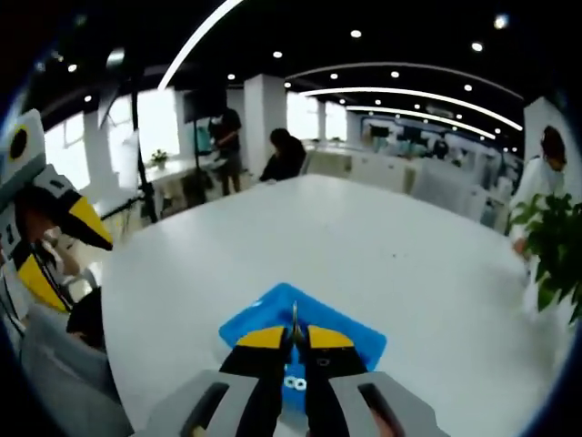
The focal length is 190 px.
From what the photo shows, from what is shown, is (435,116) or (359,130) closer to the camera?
(435,116)

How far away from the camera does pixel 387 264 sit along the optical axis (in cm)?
39.2

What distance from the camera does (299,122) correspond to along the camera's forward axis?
14.801 ft

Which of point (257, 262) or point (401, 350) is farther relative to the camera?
point (257, 262)

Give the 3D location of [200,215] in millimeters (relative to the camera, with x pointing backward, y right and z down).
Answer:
(-634, -335, -58)

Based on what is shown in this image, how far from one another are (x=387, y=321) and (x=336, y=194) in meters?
0.627

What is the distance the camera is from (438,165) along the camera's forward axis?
108.5 cm

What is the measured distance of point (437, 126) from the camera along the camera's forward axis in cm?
311.7

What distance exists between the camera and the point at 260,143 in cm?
352.1

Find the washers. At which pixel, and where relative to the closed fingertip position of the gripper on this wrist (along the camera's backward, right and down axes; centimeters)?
(293, 382), offset (-5.3, -0.5, 11.8)

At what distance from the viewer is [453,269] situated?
35.7 centimetres

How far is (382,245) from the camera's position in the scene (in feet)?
1.507

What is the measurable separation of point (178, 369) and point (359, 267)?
38.3 cm

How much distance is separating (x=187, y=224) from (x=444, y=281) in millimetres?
742

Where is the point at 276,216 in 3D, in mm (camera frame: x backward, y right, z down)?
(-612, -54, -49)

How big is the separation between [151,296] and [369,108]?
600.0cm

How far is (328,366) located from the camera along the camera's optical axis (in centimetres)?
6.3

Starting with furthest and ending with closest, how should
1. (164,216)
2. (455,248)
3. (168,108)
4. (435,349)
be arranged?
(168,108) > (164,216) > (455,248) > (435,349)
